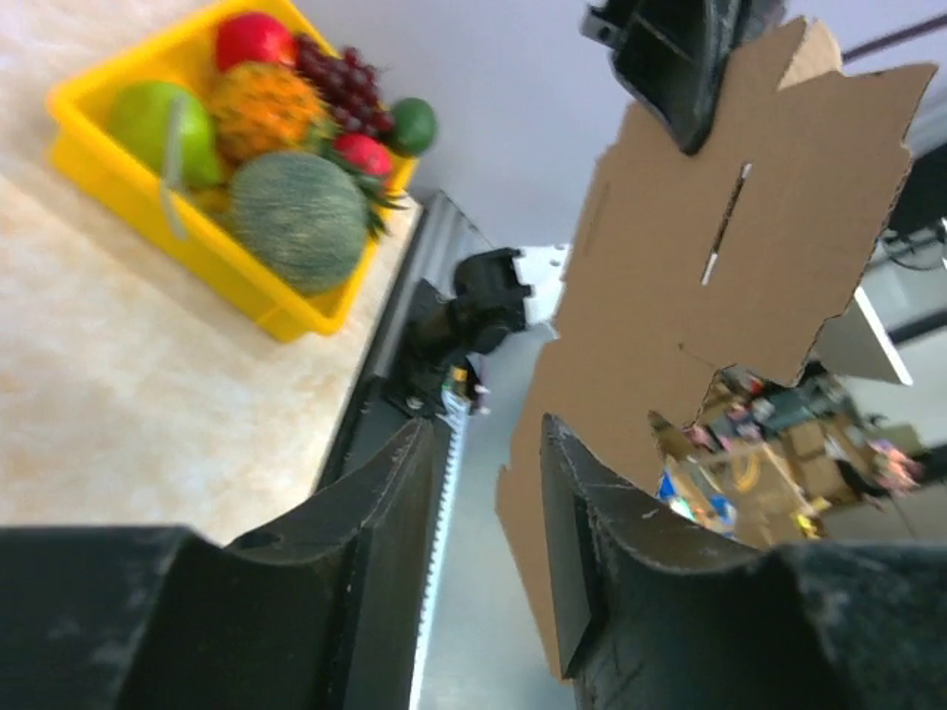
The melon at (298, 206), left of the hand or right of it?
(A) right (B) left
B
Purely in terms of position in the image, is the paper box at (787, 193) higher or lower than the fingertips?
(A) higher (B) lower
A
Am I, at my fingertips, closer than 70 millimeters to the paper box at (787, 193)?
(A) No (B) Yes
A
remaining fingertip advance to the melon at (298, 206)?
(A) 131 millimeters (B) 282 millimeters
B
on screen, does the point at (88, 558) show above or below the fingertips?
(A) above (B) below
B
